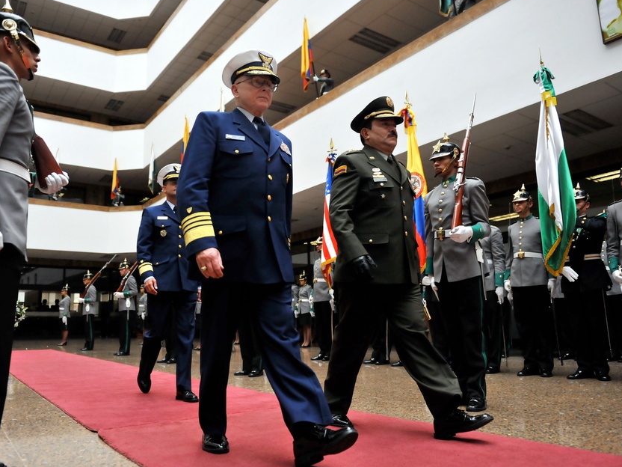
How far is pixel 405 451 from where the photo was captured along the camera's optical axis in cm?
208

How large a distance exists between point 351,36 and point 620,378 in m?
7.97

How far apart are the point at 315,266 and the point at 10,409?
705 centimetres

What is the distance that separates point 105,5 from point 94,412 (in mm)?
17277

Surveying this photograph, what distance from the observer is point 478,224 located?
10.8ft

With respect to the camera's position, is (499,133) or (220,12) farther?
(220,12)

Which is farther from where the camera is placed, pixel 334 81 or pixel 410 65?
pixel 334 81

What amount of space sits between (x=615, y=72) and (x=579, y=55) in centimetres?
48

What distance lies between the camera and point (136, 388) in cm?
428

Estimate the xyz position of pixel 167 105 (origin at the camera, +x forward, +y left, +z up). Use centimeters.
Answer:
(1601, 450, 398)

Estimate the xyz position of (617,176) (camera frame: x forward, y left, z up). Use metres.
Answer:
(7.86, -4.52, 0.85)

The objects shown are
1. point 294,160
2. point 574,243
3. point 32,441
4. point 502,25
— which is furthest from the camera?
point 294,160

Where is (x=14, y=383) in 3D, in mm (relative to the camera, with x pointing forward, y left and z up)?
(4607, 2713, -1372)

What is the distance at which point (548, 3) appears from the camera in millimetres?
5982

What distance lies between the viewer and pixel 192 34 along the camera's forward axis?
48.3 ft

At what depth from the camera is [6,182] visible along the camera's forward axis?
5.53ft

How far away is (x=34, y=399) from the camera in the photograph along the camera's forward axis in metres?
3.60

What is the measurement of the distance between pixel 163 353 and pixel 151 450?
7.93 meters

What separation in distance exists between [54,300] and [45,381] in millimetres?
14265

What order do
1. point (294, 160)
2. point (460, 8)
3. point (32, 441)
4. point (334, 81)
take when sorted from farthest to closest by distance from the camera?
point (334, 81)
point (294, 160)
point (460, 8)
point (32, 441)

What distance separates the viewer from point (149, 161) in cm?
1707

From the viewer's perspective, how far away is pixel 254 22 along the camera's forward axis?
1193 centimetres

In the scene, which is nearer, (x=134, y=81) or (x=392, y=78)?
(x=392, y=78)
